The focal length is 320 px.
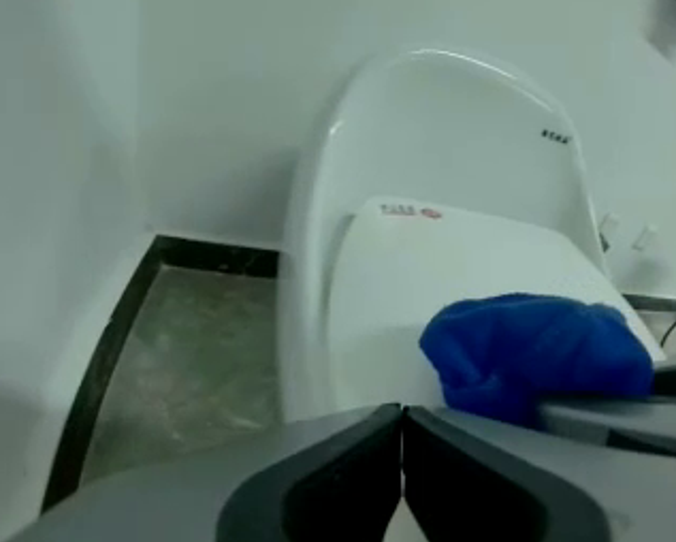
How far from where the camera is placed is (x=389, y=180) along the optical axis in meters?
0.334

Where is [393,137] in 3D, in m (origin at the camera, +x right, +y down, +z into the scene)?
(0.056, -0.142, 0.320)

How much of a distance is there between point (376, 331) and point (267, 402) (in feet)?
1.563

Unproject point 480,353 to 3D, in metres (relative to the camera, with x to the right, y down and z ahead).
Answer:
(0.058, 0.035, 0.123)

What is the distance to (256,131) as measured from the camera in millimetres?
618

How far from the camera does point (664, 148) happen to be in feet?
1.972

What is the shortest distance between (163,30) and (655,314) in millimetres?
2044

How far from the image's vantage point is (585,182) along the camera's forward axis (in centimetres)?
37.1

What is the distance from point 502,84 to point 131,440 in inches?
30.97

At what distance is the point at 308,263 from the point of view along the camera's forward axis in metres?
0.268

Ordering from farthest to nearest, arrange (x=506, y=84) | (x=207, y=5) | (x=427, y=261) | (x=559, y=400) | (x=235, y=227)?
(x=235, y=227)
(x=207, y=5)
(x=506, y=84)
(x=427, y=261)
(x=559, y=400)

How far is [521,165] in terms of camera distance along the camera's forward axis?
1.202 feet

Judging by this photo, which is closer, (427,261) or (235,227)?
(427,261)

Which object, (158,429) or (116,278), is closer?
(158,429)

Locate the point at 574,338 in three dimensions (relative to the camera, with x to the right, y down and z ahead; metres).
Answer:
(0.088, 0.027, 0.101)

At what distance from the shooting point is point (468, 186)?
14.36 inches

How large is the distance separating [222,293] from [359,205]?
1.881 feet

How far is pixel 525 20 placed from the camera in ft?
1.483

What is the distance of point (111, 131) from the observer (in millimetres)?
518

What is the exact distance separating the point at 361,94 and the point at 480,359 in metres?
0.275

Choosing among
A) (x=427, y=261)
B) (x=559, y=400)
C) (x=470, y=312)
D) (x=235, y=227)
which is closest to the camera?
(x=559, y=400)

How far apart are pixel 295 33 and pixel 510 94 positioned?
39.7 centimetres

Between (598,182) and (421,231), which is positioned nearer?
(421,231)
